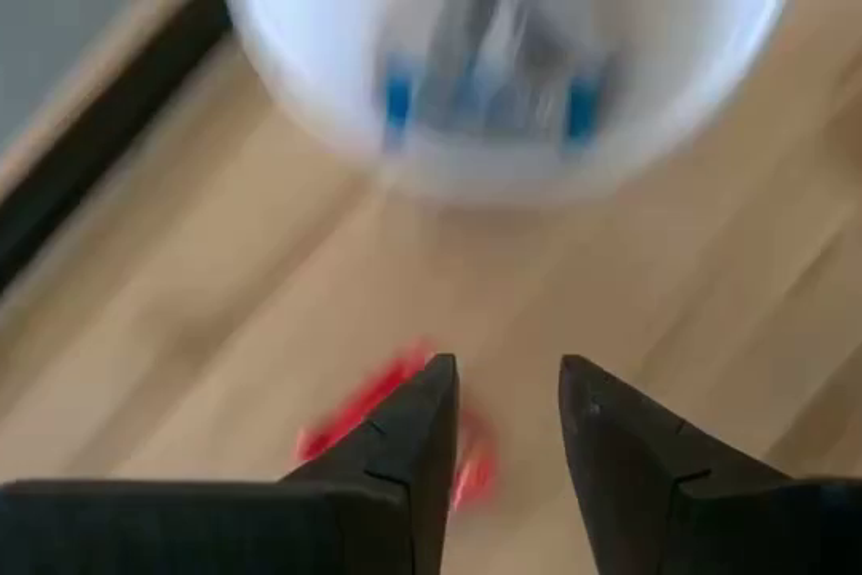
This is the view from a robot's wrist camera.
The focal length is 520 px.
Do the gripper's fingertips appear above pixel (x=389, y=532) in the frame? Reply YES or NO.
YES

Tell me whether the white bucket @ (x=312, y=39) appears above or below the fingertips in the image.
above

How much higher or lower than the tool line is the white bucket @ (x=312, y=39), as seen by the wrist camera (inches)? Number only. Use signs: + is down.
-2.9

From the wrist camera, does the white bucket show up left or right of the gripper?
left

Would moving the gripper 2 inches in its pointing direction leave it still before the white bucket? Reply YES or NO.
YES

